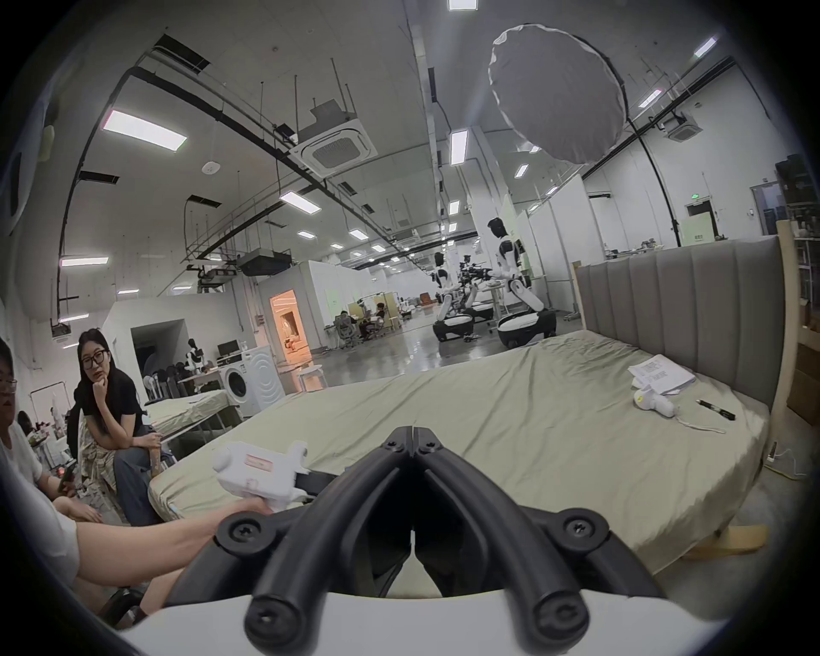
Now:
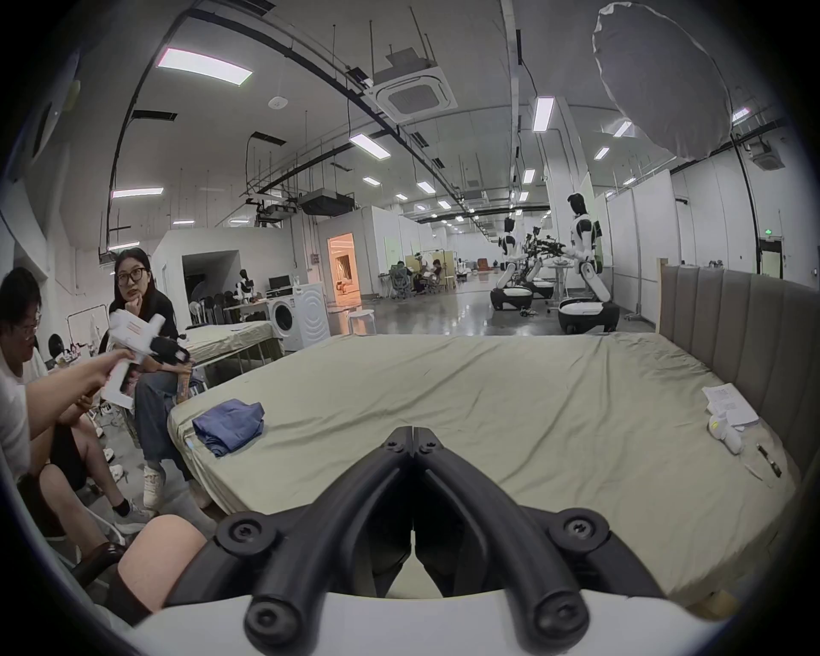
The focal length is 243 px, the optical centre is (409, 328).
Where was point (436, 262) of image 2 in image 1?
[379, 305]
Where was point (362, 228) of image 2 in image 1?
[302, 283]
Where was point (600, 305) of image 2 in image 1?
[535, 315]
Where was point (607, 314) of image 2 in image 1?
[544, 322]
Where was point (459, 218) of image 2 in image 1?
[395, 258]
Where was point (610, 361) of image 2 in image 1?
[535, 368]
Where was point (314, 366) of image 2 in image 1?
[271, 426]
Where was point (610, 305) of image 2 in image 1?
[546, 313]
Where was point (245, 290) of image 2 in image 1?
[195, 359]
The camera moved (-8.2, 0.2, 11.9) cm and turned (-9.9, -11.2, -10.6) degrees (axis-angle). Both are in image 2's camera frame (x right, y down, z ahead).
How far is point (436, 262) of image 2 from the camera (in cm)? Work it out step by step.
Match in image 1: (379, 305)
Lens distortion: small
Without the rotation = (379, 305) rotated by (9.9, 11.2, 10.6) degrees = (435, 261)
Disparity in x = 435 - 436 = -1 px, too small to triangulate
Depth by eye ~ 802.8 cm
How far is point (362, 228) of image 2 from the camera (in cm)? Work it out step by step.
Match in image 1: (302, 283)
Lens distortion: small
Without the rotation = (302, 283) rotated by (9.9, 11.2, 10.6) degrees = (364, 227)
Disparity in x = 364 - 362 = 2 px, too small to triangulate
Depth by eye ~ 767.2 cm
